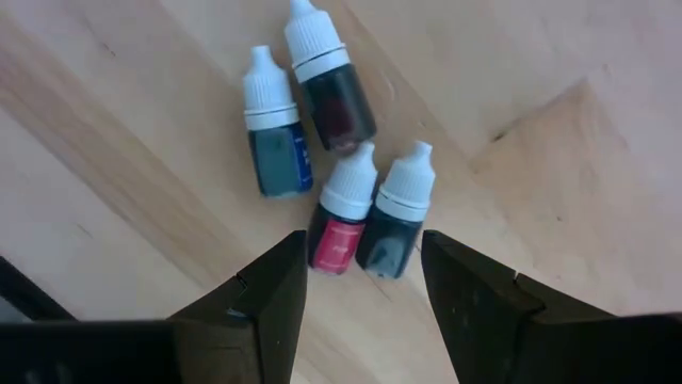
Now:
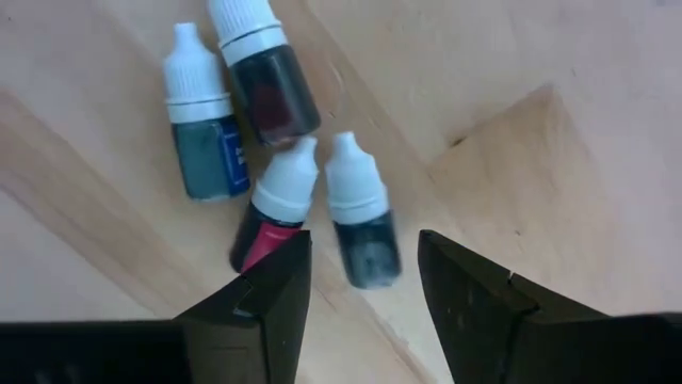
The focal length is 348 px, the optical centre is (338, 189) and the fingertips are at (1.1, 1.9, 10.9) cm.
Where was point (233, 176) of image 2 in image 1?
[300, 175]
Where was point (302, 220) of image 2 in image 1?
[364, 217]
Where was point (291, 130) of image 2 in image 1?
[353, 137]
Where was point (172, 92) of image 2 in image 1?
[249, 104]
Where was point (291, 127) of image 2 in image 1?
[353, 134]
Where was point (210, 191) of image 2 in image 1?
[281, 189]
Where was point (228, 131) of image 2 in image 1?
[297, 136]
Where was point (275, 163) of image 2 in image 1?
[339, 166]
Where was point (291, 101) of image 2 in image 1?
[353, 112]
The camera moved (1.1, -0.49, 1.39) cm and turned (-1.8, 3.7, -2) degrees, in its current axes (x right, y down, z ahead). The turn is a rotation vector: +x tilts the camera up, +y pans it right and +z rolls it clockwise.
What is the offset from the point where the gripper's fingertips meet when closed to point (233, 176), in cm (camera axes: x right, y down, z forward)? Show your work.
In image 1: (300, 175)
Lens distortion: small
With the camera's turn undone = (300, 175) rotated by (1.8, -3.7, 2) degrees = (278, 162)
Shift in x = 278 - 233 = 45 px
Pixels from centre = 278 - 338 = -60 px
Depth = (focal length * move right - pixels from centre * move ahead) / shift = (348 * 1.1 - (-60) * 1.39) / 45 = (382.8 - (-83.4)) / 45 = 466.2 / 45 = 10.4 cm
Right of the camera = (x - centre x) * depth / focal length = (233 - 338) * 10.4 / 348 = -3.1 cm
Down from the camera = (y - centre y) * depth / focal length = (176 - 189) * 10.4 / 348 = -0.4 cm
From the fingertips = (right, down, depth) - fingertips = (-3.1, -0.4, 10.4) - (1.1, 1.9, 10.9) = (-4.2, -2.3, -0.5) cm
Between the fingers? no
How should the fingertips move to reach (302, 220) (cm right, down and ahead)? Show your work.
In image 1: (364, 217)
Lens distortion: small
With the camera's turn undone = (364, 217) rotated by (1.8, -3.7, 2) degrees = (341, 206)
Shift in x = 341 - 302 = 39 px
Pixels from centre = 341 - 338 = 3 px
Depth = (focal length * move right - pixels from centre * move ahead) / shift = (348 * 1.1 - 3 * 1.39) / 39 = (382.8 - 4.17) / 39 = 378.63 / 39 = 9.7 cm
Right of the camera = (x - centre x) * depth / focal length = (302 - 338) * 9.7 / 348 = -1.0 cm
Down from the camera = (y - centre y) * depth / focal length = (220 - 189) * 9.7 / 348 = 0.9 cm
From the fingertips = (right, down, depth) - fingertips = (-1.0, 0.9, 9.7) - (1.1, 1.9, 10.9) = (-2.1, -1.0, -1.2) cm
Between the fingers? maybe
